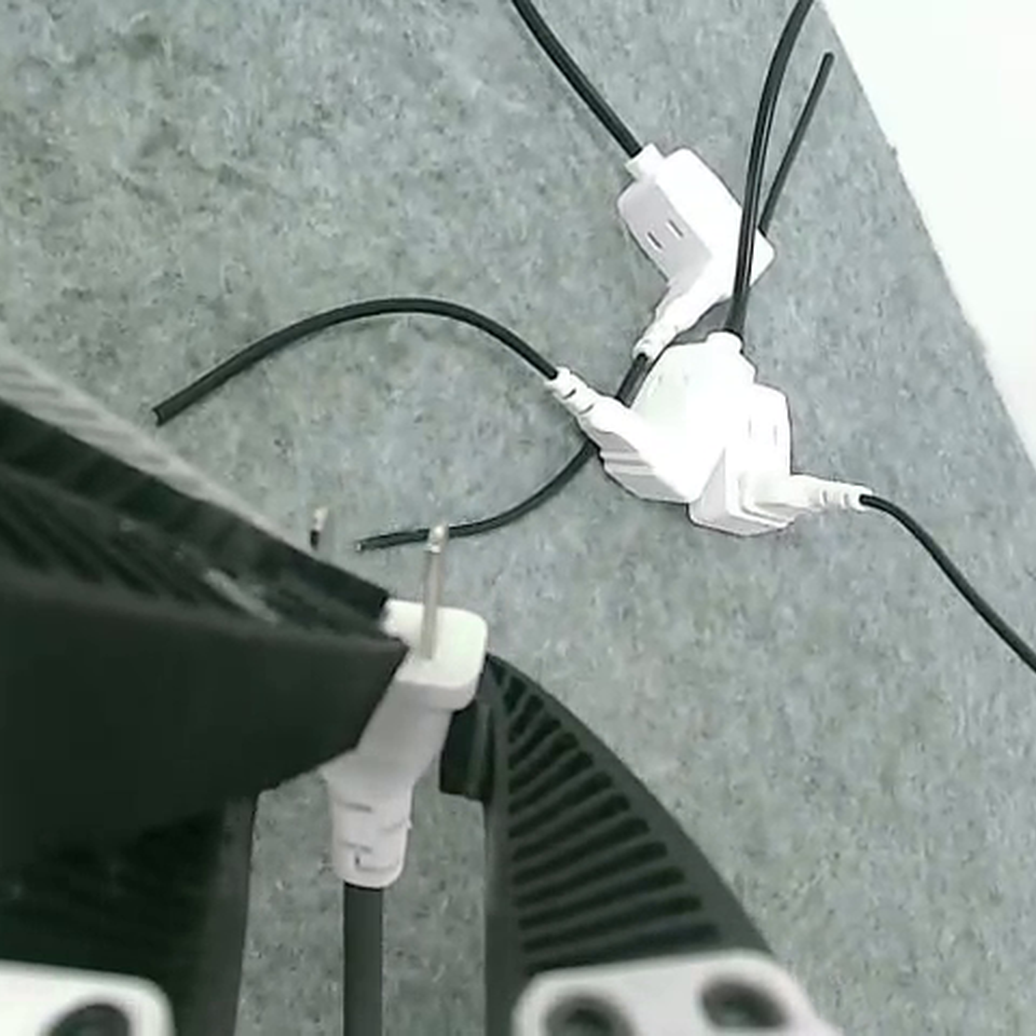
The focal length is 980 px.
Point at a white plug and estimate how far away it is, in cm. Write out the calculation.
Location: (680, 214)
Opposite edges: (673, 153), (693, 325)
Size in the image = √((693 - 673)² + (325 - 153)²) = 173 px
True size ≈ 5.7 cm
Depth = focal length × true size / size in the image = 980 × 5.7 / 173 = 32.3 cm
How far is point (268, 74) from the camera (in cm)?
29.2
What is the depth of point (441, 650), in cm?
11.7
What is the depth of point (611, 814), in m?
0.096
